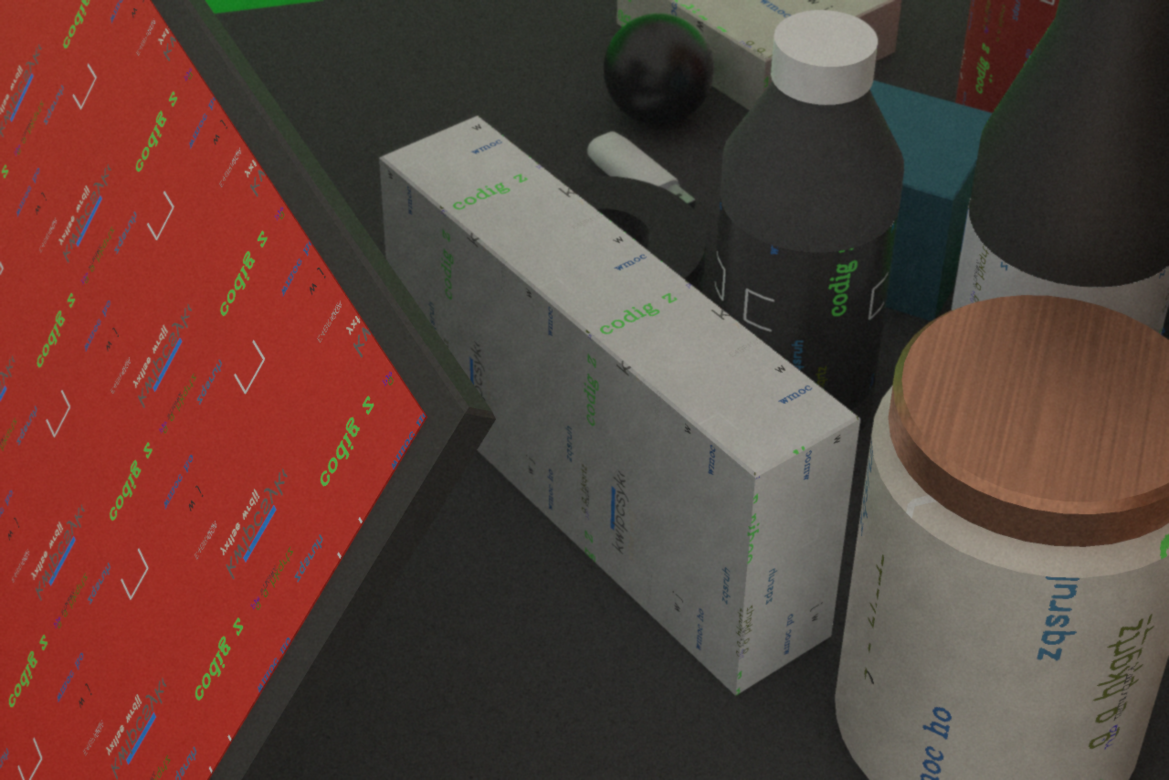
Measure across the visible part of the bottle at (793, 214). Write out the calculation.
Actual span ≈ 5.4 cm
Endpoints: (719, 205), (896, 228)
Span in the image = √((896 − 719)² + (228 − 205)²) = 178 px
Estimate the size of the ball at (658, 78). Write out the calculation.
Actual span ≈ 4.2 cm
Endpoints: (658, 13), (658, 124)
Span in the image = 124 − 13 = 111 px
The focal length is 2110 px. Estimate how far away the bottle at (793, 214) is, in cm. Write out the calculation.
Depth = focal length × actual span ÷ span in the image = 2110 × 5.4 ÷ 178 = 64.0 cm
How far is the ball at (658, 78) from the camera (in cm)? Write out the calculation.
Depth = focal length × actual span ÷ span in the image = 2110 × 4.2 ÷ 111 = 79.8 cm
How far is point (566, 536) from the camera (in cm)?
65.8
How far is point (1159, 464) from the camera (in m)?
0.499
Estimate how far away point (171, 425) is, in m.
0.497
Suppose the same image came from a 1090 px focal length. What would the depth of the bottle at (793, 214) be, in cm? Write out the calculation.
Depth = focal length × actual span ÷ span in the image = 1090 × 5.4 ÷ 178 = 33.1 cm
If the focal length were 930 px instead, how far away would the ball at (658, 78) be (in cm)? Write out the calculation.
Depth = focal length × actual span ÷ span in the image = 930 × 4.2 ÷ 111 = 35.2 cm
